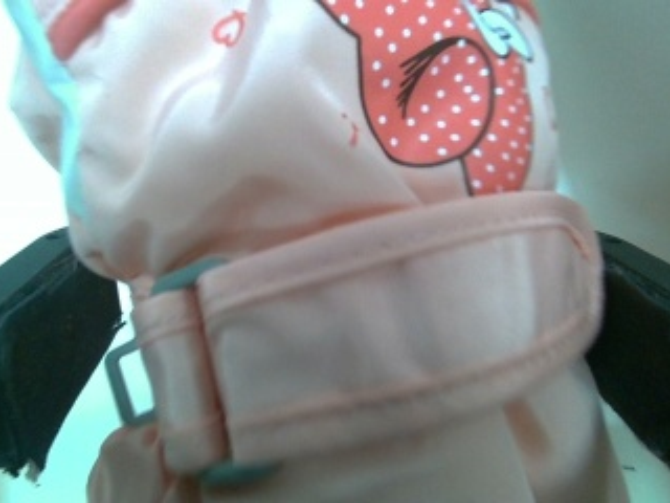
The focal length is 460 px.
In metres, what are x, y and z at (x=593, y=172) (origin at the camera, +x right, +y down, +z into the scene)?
(0.081, -0.025, 0.149)

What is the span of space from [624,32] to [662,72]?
0.67 inches

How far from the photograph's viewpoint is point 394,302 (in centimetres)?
5.1

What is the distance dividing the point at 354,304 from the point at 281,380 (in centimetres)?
1.2

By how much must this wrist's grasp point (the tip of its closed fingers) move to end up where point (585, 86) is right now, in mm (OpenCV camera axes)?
(79, -60, 37)

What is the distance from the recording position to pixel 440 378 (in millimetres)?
52

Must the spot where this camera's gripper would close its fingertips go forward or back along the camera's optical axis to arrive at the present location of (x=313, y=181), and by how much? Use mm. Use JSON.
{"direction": "back", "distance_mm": 61}

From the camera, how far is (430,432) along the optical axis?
0.052 m

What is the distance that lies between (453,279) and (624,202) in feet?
0.411

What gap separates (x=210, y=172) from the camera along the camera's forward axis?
2.01 inches

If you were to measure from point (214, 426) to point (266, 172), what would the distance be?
3.0cm

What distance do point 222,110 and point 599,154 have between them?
138mm

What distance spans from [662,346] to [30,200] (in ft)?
0.577

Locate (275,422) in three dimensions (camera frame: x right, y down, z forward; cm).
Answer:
(-0.7, 1.9, 5.1)

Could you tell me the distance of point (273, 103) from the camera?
0.051m

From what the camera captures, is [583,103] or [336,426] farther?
[583,103]

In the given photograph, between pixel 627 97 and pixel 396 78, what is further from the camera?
pixel 627 97

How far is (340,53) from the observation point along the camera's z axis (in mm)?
54

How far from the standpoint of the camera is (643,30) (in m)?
0.152

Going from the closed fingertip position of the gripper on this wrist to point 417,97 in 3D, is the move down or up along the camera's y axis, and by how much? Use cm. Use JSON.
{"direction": "up", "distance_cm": 2.6}

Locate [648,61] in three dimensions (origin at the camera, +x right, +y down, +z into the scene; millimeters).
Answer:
(98, -60, 151)

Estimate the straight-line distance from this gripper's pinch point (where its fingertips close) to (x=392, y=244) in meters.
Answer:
0.064

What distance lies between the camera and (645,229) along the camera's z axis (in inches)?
5.88

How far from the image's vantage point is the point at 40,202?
14.9cm

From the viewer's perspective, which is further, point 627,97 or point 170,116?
point 627,97
